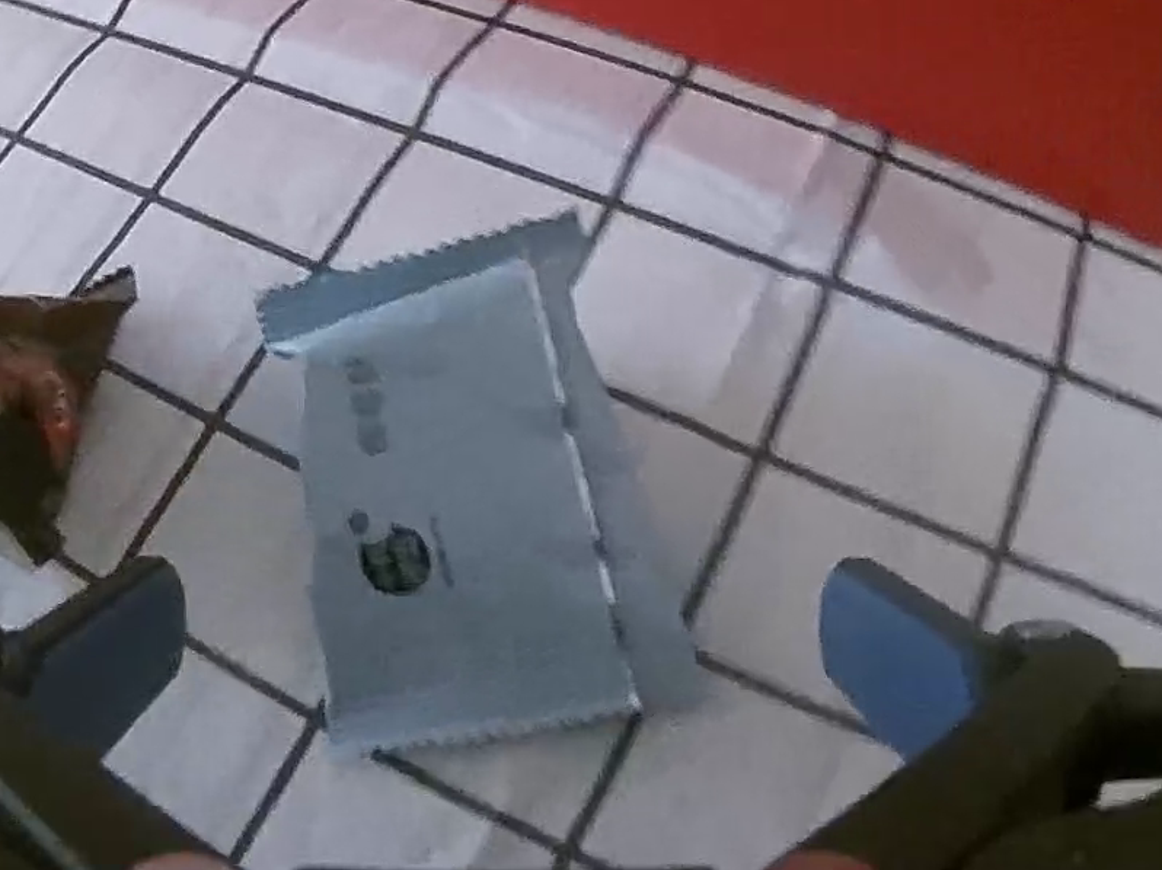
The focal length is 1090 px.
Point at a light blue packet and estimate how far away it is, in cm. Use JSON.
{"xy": [473, 523], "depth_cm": 17.2}
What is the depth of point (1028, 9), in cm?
17.0
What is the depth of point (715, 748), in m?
0.164
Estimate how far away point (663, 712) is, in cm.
16.8
